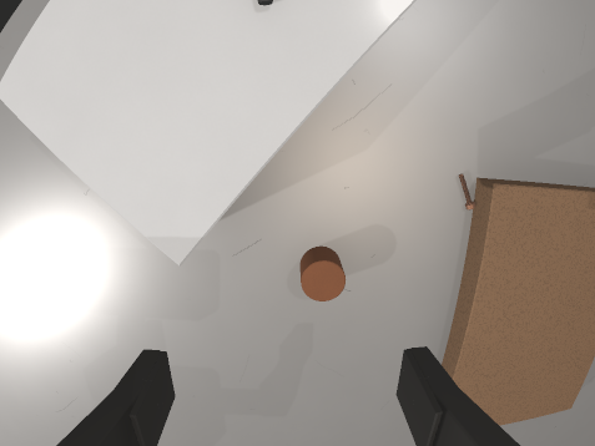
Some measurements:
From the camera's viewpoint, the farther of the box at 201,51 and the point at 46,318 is the point at 46,318.
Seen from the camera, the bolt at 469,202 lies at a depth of 19.4cm.
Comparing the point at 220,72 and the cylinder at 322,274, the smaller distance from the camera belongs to the point at 220,72.
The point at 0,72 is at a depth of 17.1cm.
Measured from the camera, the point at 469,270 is 20.0cm away.
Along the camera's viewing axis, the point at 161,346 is 22.0cm out.
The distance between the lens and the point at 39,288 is 20.9cm.
